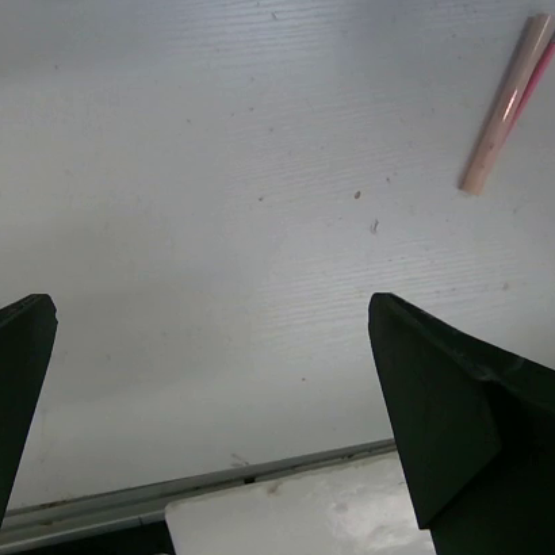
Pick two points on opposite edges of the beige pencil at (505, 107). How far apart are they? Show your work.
Actual size ≈ 13.2 cm
Endpoints: (469, 193), (545, 14)
Size in the image = √((545 − 469)² + (193 − 14)²) = 194 px
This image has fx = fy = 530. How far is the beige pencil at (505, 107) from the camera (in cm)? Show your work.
Distance from the camera = focal length × actual size ÷ size in the image = 530 × 13.2 ÷ 194 = 36.1 cm
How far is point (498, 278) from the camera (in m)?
0.41
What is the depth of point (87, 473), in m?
0.42
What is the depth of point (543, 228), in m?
0.40
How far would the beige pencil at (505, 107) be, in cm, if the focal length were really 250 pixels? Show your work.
Distance from the camera = focal length × actual size ÷ size in the image = 250 × 13.2 ÷ 194 = 17.0 cm
